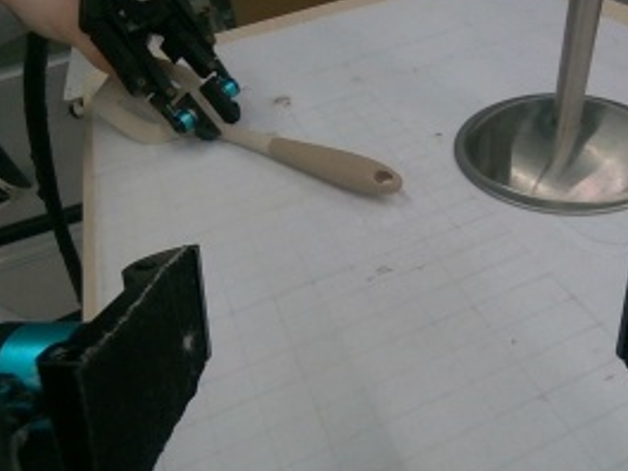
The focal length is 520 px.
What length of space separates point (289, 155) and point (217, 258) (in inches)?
3.93

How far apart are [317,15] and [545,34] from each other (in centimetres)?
26.8

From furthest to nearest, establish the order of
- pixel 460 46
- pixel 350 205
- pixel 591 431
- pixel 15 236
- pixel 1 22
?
pixel 15 236
pixel 460 46
pixel 1 22
pixel 350 205
pixel 591 431

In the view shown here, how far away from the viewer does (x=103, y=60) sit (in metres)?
0.419

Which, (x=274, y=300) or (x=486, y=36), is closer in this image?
(x=274, y=300)

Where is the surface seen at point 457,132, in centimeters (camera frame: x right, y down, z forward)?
(10.7, -7.7, 37.8)

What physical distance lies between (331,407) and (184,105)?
0.278m

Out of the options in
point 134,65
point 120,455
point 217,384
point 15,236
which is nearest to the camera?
point 120,455

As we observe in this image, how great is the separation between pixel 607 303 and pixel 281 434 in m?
0.172

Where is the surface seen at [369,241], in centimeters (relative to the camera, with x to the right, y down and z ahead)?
(3.4, 0.4, 31.4)

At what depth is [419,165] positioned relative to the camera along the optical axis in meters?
0.364

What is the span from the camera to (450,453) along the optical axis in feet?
0.682

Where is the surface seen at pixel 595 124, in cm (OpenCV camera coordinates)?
(19.9, -7.8, 35.1)

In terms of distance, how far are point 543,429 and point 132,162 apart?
1.195ft

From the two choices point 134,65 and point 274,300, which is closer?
point 274,300

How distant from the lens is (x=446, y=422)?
218 millimetres

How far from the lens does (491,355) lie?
0.238 m

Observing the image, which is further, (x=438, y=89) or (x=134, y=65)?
(x=438, y=89)

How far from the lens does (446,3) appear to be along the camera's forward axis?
1.940ft

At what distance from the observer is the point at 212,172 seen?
0.404 m

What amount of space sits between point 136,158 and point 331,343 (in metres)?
0.265

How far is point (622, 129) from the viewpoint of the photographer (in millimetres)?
343

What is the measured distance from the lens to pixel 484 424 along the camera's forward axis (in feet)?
0.703
